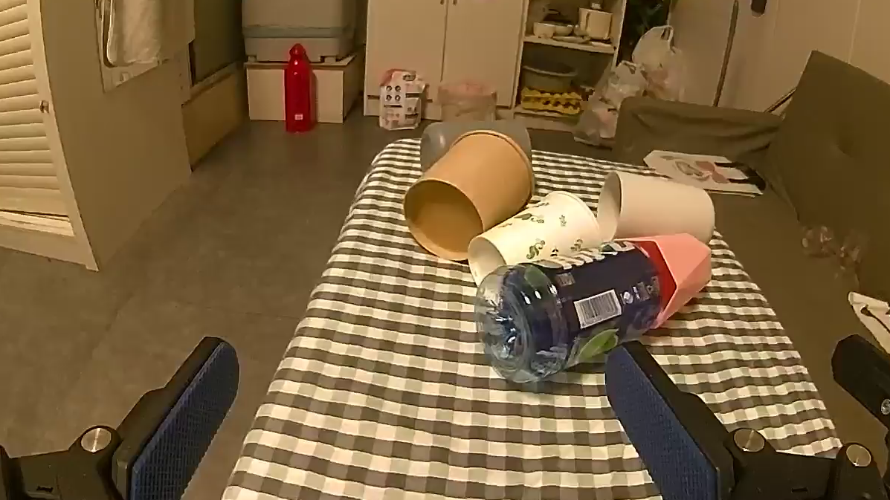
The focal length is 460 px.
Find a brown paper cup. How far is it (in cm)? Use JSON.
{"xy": [468, 193], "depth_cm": 32.8}
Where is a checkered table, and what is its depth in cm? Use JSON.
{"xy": [438, 464], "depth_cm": 20.7}
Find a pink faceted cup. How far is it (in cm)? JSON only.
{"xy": [679, 271], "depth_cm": 26.9}
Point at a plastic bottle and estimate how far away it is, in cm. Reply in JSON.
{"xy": [557, 316], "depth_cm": 23.0}
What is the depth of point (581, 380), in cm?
26.1
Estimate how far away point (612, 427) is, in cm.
22.8
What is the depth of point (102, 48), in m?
0.920
